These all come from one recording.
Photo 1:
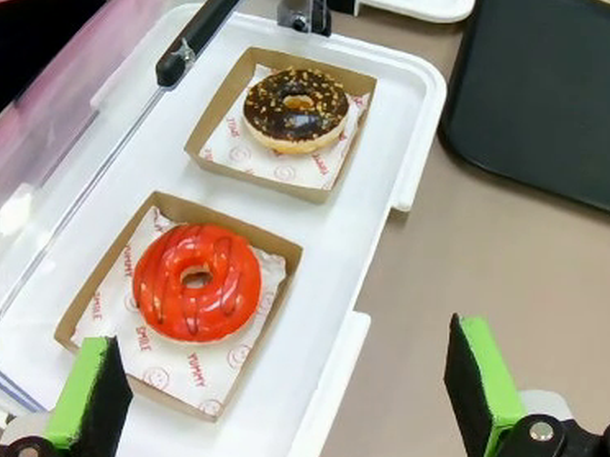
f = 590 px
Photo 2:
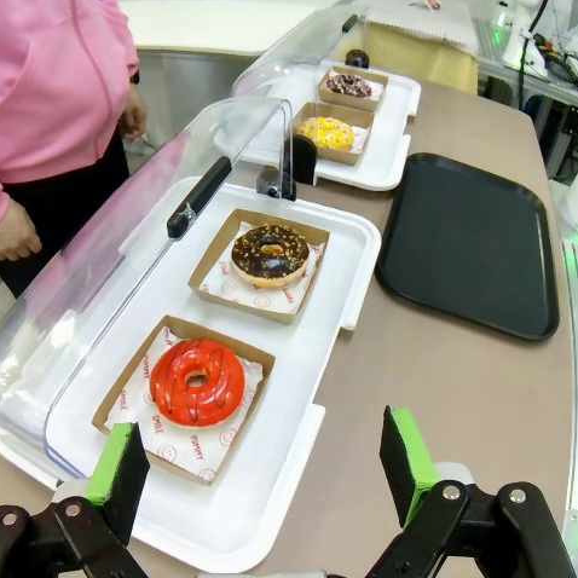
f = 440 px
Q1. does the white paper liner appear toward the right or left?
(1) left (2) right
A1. (1)

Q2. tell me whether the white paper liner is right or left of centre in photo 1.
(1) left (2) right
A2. (1)

